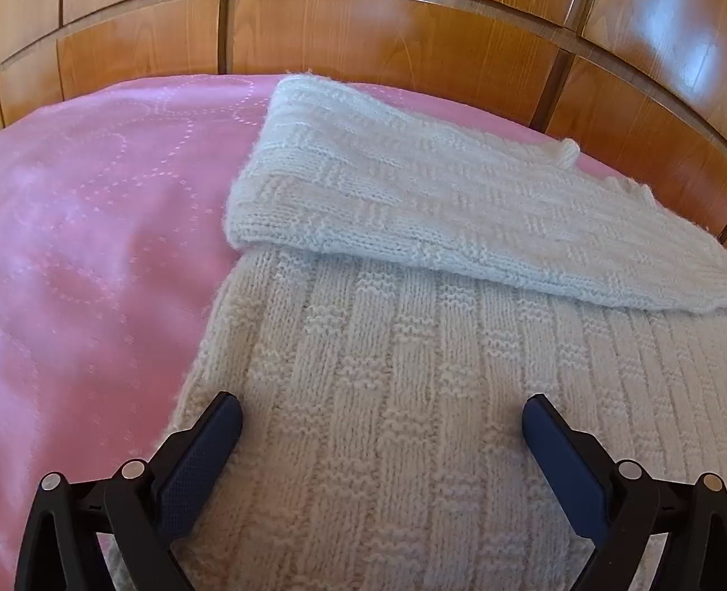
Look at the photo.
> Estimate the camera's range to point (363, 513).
It's 3.2 in away.
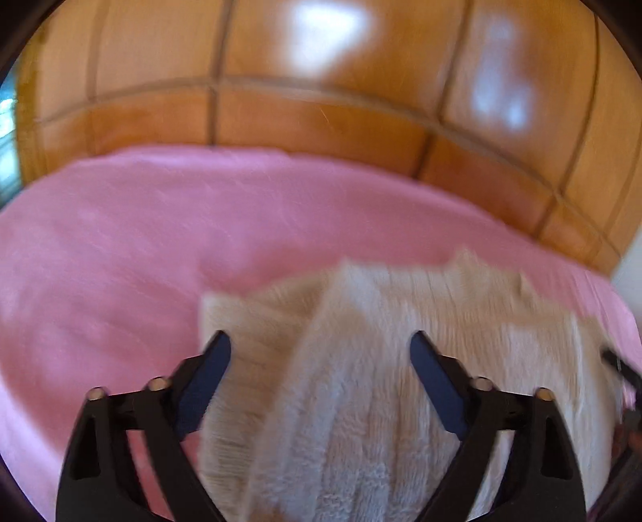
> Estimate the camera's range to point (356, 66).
It's 11.9 in away.
